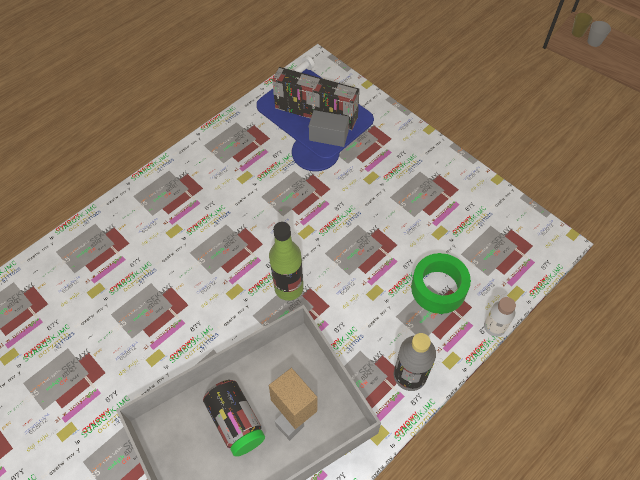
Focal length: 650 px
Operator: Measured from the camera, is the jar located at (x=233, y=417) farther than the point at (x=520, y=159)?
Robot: no
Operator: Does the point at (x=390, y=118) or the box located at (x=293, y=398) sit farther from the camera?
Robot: point at (x=390, y=118)
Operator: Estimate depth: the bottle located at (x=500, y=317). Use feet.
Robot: 3.9
